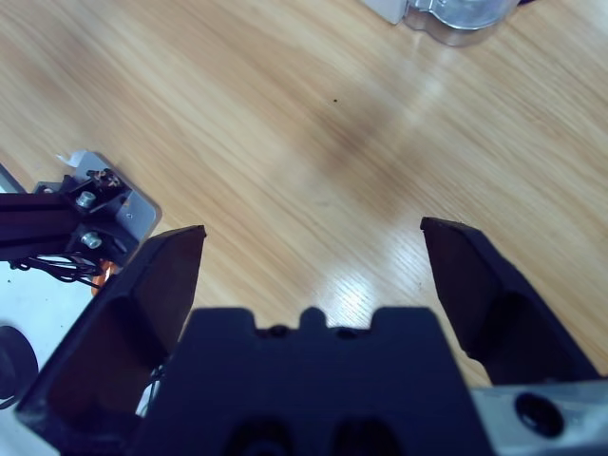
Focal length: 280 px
Along the viewing direction, how far away is the point at (62, 256)?

Approx. 27.1 cm.

Judging by depth only, is the point at (314, 68) nearer to the viewer than the point at (500, 418)?

No.

Tell me the distance from the viewpoint to the point at (135, 234).

Approx. 30.2 cm.

In this picture, how far from the camera is the point at (289, 74)?

Approx. 25.8 cm.

What distance is the point at (586, 225) from the camera at?

Approx. 22.4 cm.

how far is the point at (586, 225) from the point at (289, 74) in real life

Approx. 28.3 cm.

